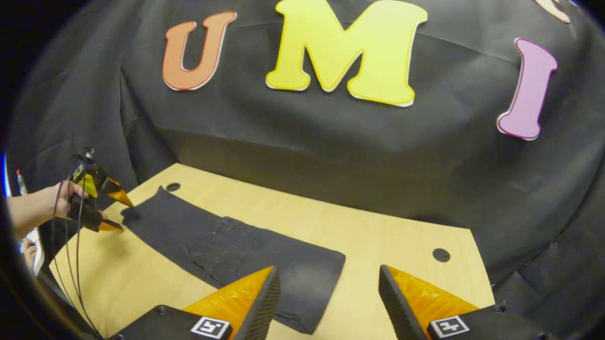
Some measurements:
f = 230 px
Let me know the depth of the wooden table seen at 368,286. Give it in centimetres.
38 cm.

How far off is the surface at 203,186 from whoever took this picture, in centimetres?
70 cm.

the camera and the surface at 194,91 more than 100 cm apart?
No.

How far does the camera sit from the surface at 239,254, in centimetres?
41 cm.

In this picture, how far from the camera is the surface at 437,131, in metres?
0.42 m.

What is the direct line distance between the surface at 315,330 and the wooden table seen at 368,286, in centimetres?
16 cm.

